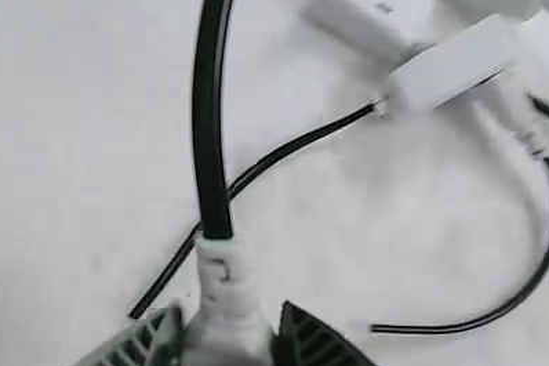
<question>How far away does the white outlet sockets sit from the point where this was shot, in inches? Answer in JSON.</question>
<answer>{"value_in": 9.0}</answer>
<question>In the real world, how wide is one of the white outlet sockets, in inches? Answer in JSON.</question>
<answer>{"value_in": 0.8}</answer>
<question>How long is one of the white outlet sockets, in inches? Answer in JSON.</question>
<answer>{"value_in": 2.1}</answer>
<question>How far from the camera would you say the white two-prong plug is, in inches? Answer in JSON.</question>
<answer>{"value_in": 4.6}</answer>
